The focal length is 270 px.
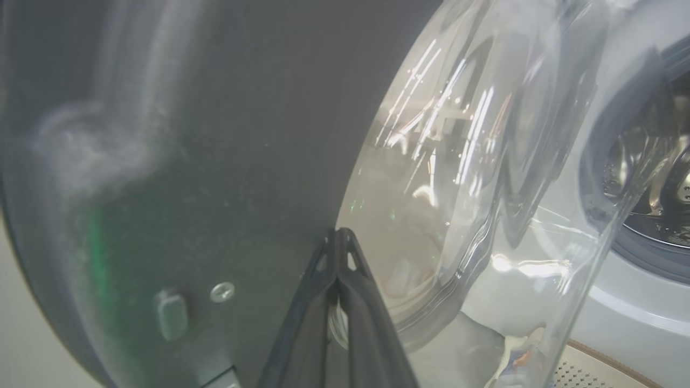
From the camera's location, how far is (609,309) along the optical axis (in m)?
0.400

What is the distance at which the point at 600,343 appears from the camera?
1.354ft

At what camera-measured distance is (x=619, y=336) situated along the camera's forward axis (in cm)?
39.9
